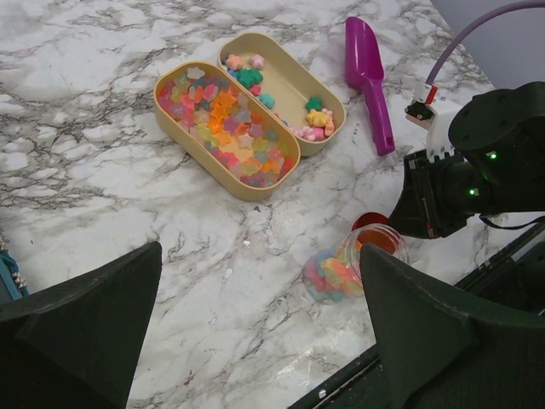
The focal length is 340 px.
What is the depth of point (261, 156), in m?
0.431
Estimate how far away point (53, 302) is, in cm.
8.1
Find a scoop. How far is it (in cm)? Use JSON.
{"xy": [364, 72], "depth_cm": 52.4}
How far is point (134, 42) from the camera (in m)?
0.451
